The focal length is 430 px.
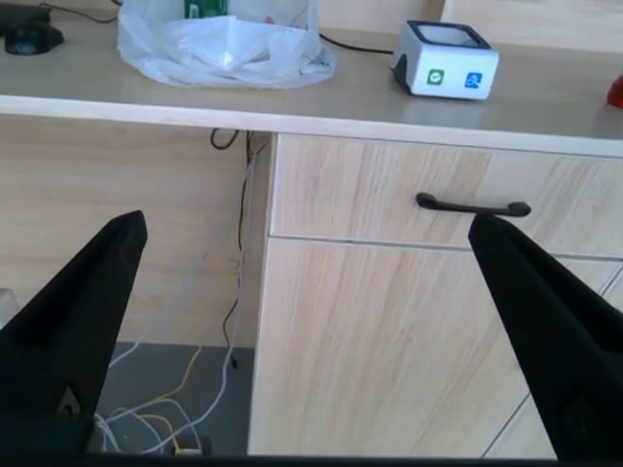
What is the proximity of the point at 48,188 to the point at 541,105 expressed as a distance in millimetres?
974

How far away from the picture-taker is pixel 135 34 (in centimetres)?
45.9

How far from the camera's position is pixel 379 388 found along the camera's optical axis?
0.679 metres

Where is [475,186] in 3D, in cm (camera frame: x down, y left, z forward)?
(-5.1, -17.8, 47.7)

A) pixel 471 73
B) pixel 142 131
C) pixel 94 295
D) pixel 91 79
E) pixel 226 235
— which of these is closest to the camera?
pixel 94 295

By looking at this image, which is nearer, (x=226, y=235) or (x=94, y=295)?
(x=94, y=295)

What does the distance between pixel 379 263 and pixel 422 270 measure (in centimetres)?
5.7

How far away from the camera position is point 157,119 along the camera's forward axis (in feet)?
1.311

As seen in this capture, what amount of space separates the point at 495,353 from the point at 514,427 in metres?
0.227

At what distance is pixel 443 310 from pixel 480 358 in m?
0.129

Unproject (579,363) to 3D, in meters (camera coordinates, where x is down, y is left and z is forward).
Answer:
(0.025, -0.052, 0.085)

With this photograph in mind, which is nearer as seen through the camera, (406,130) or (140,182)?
(406,130)

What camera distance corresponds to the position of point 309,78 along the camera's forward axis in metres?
0.488

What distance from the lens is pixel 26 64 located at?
1.534 ft

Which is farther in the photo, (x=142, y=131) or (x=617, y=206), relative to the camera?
(x=142, y=131)

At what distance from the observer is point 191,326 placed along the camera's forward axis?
1.212m

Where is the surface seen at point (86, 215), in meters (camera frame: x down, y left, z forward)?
(-0.041, 0.547, 0.976)

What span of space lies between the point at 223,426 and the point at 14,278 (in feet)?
2.299

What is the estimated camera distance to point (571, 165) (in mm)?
472

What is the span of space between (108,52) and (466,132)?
1.504ft

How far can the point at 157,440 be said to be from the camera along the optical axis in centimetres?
103.9

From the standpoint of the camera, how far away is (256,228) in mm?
1020

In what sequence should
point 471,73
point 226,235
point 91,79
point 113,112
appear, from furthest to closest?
point 226,235, point 471,73, point 91,79, point 113,112
